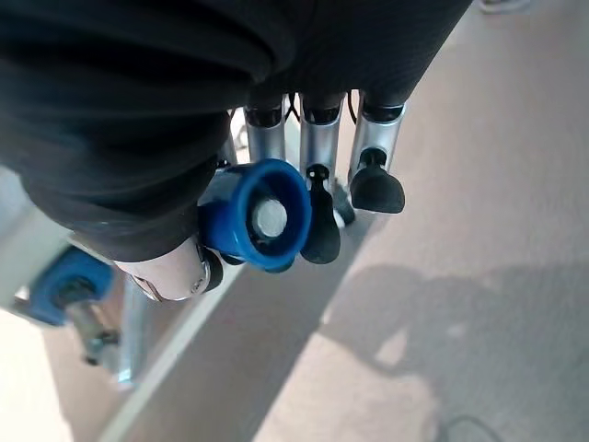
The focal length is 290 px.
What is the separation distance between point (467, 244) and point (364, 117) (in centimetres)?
39.9

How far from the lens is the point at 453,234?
45.1 cm

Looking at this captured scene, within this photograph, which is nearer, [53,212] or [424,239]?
[53,212]

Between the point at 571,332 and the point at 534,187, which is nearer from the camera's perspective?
the point at 571,332

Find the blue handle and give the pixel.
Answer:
[259,222]

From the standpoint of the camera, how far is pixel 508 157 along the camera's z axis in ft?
1.581

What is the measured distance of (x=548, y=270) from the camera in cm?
36.5

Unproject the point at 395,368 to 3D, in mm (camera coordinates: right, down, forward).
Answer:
(150, 175, 382)

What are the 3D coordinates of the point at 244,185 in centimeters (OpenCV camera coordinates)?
(-1.2, -1.7, 9.9)

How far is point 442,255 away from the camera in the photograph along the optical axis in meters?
0.440

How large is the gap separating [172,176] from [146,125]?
1.1cm

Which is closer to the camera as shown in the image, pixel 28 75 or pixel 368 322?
pixel 28 75

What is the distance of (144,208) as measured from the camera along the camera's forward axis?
0.066 m

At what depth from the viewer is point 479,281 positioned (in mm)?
395

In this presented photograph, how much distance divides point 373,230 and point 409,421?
0.292m

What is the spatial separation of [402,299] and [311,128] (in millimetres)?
370

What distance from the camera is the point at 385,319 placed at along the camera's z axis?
0.425 m

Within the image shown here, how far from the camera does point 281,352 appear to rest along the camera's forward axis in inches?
18.50
